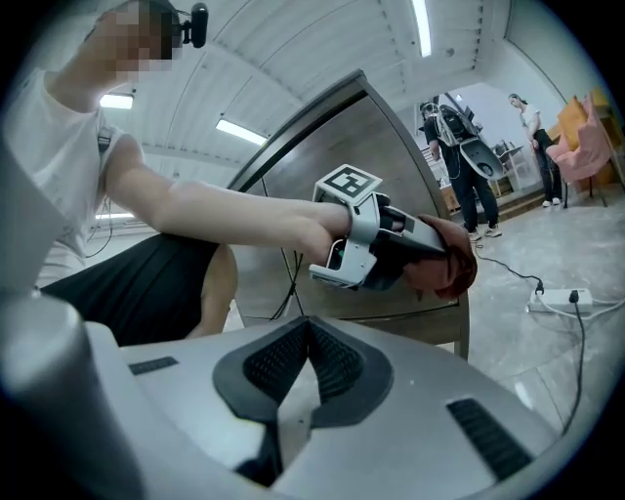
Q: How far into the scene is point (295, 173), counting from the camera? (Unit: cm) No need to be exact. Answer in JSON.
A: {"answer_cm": 36}
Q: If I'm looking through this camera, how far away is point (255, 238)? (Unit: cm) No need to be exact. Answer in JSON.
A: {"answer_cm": 17}
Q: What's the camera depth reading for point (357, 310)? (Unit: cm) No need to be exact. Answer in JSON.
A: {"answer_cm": 31}
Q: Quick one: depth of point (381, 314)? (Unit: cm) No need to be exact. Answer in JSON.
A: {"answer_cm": 28}
